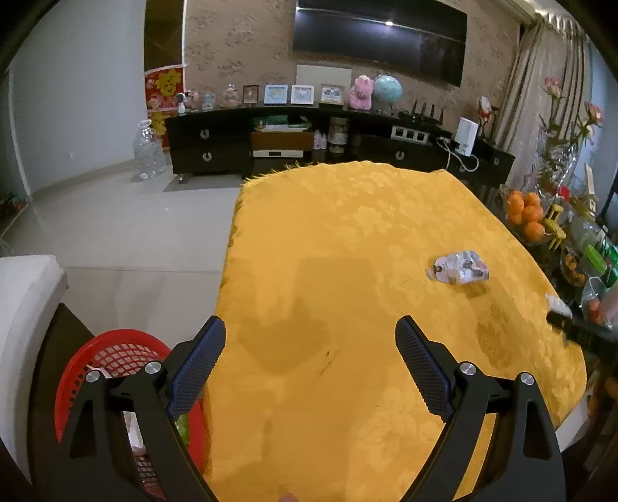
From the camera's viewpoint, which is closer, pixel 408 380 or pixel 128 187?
pixel 408 380

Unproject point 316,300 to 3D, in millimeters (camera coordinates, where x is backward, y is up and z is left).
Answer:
(-265, -49, -9)

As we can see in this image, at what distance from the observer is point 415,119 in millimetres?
1176

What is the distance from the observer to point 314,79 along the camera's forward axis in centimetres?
126.9

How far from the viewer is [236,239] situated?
33.3 cm

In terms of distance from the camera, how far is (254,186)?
45.3cm

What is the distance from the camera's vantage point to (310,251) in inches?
12.75

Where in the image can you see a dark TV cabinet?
(222, 143)

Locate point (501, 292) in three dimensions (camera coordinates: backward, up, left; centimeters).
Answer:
(-28.5, -5.5, -30.6)

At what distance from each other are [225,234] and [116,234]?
64.1 cm

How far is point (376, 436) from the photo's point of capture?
6.16 inches

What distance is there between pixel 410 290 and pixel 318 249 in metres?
0.135

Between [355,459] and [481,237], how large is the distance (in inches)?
17.63

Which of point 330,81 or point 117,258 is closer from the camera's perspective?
point 117,258

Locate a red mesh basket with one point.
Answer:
(115, 363)

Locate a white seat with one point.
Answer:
[23,309]

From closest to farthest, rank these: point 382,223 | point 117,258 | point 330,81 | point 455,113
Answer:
1. point 382,223
2. point 117,258
3. point 330,81
4. point 455,113

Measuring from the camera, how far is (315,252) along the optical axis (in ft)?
1.060

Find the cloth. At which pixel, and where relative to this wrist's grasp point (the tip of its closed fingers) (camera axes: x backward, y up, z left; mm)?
(347, 231), offset (-233, 75, -59)

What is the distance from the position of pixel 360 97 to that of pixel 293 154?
0.512 metres

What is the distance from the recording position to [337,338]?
0.757ft
